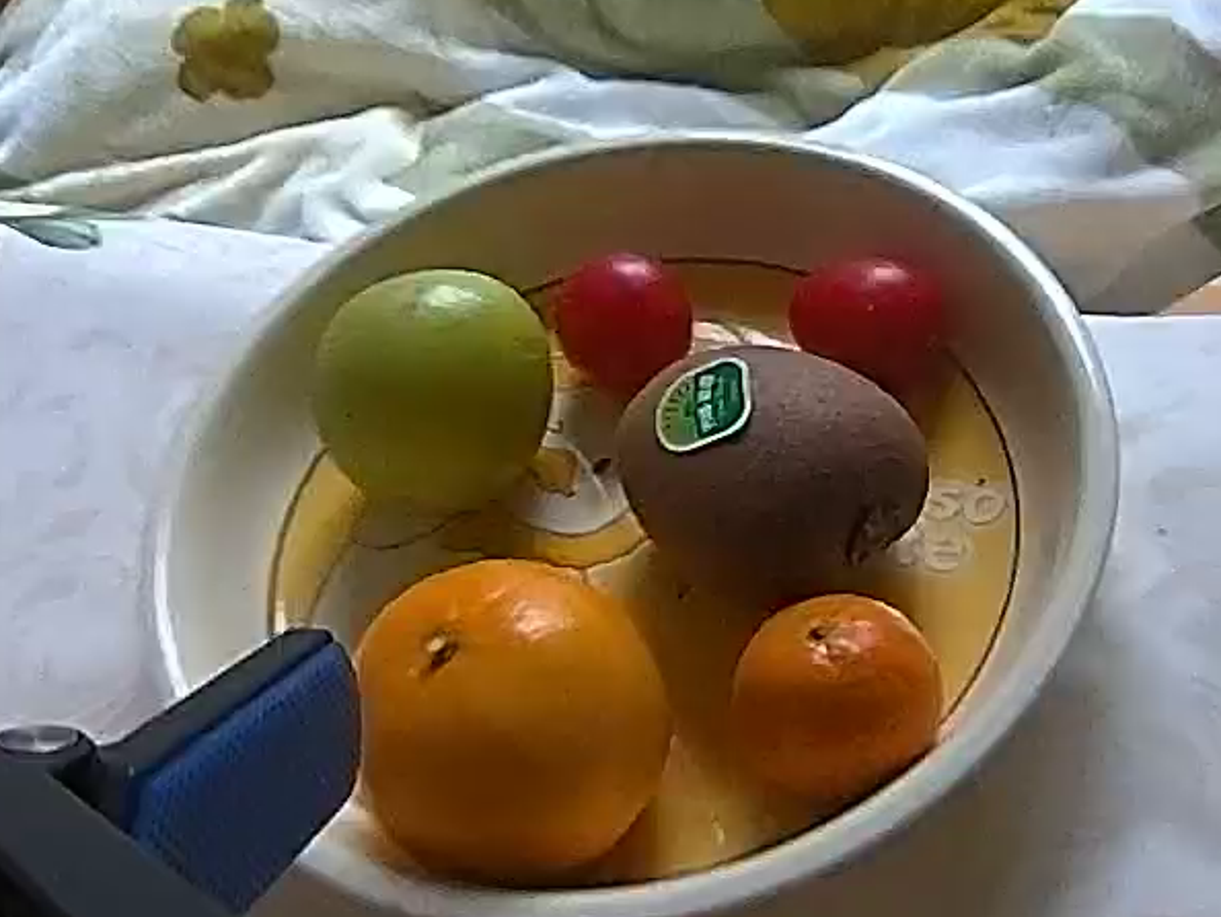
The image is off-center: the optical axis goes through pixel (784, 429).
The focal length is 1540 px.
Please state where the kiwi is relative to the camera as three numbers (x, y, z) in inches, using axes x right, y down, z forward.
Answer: -0.3, 1.4, 10.8
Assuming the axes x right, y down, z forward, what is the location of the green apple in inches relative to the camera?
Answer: -3.2, 0.8, 11.8
